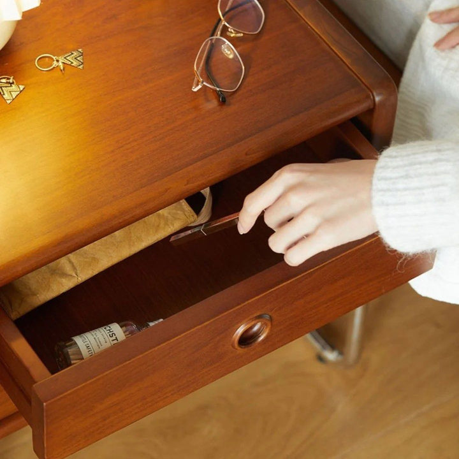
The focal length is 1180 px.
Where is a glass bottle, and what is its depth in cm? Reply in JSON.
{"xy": [95, 342], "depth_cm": 118.3}
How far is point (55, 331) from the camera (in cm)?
125.9
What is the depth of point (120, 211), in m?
1.131
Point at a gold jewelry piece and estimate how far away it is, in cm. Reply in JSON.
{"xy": [62, 60], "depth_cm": 121.1}
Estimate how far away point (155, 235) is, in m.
1.275
